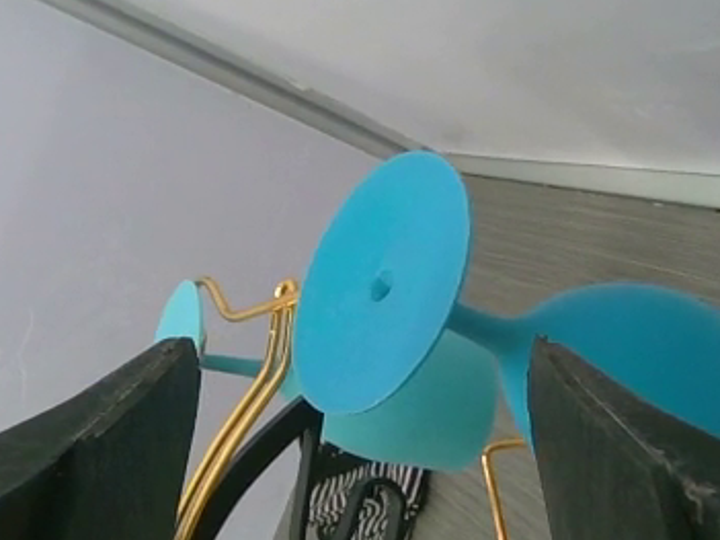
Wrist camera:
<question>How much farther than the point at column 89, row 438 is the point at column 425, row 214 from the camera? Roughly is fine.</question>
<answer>12 centimeters</answer>
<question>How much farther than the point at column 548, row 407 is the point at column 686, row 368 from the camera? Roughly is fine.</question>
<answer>12 centimeters</answer>
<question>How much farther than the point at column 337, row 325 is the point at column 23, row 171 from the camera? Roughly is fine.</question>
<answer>52 centimeters</answer>
